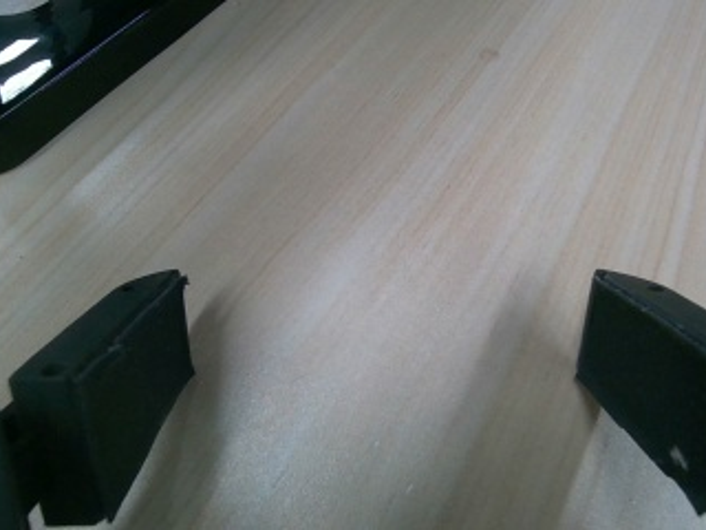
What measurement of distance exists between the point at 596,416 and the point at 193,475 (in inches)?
3.23

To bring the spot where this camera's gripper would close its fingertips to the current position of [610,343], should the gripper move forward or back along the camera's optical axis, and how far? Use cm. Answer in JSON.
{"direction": "back", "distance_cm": 3.1}

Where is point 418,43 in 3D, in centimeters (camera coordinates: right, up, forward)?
(2.1, 7.0, 15.2)

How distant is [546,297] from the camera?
4.38 inches

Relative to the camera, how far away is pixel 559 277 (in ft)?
0.372

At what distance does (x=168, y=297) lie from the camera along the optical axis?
0.080 metres

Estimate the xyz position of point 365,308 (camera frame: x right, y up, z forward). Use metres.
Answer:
(0.003, -0.010, 0.109)

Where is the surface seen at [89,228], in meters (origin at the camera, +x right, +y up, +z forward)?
(-0.065, 0.009, 0.115)

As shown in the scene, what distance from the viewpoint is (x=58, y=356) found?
2.43 inches

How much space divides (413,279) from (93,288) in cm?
7.4

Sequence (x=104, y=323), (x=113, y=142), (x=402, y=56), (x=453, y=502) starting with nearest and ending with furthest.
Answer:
(x=104, y=323) < (x=453, y=502) < (x=113, y=142) < (x=402, y=56)

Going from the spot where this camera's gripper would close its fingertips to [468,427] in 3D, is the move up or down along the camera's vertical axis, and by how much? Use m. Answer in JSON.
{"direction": "down", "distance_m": 0.025}

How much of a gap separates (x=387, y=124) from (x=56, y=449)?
4.30 inches

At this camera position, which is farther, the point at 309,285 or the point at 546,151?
the point at 546,151

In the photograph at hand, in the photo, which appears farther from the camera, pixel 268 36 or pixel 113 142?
pixel 268 36

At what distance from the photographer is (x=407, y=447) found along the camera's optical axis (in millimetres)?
95

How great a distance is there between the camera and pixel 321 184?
0.409 feet

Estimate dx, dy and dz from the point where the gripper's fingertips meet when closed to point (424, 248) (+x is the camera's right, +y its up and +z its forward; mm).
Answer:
(11, 12, 3)

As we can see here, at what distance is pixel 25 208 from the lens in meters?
0.117

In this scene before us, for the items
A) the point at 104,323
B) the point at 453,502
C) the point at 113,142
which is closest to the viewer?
the point at 104,323

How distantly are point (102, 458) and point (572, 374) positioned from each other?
90 millimetres

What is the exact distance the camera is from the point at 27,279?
10.9cm

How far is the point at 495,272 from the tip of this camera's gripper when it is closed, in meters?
0.028

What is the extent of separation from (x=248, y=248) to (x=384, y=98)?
0.203 feet

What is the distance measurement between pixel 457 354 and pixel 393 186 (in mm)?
46

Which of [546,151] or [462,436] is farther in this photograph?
[546,151]

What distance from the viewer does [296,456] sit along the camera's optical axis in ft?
0.307
